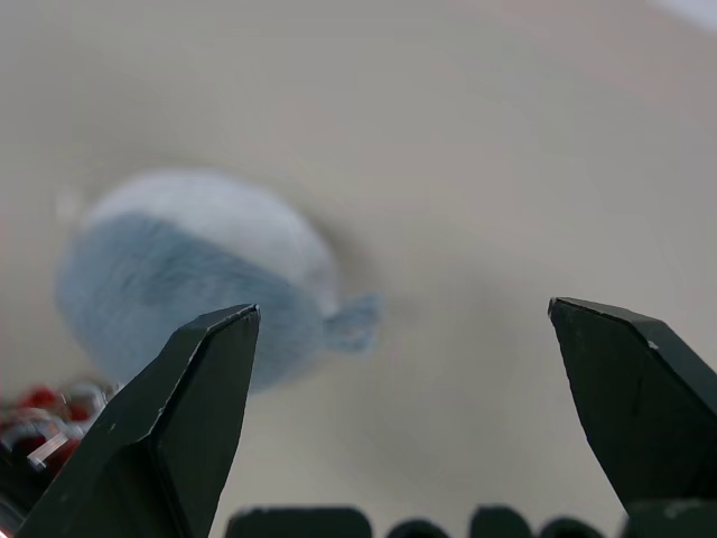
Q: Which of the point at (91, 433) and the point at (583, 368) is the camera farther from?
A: point at (583, 368)
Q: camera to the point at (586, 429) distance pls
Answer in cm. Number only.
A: 8.9
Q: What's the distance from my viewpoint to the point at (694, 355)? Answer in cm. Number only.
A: 7.0
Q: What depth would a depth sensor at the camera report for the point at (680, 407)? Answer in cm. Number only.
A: 6.5
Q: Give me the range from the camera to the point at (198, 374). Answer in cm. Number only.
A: 7.0
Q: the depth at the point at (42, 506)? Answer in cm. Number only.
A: 5.4
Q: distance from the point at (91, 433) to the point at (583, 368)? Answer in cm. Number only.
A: 8.9
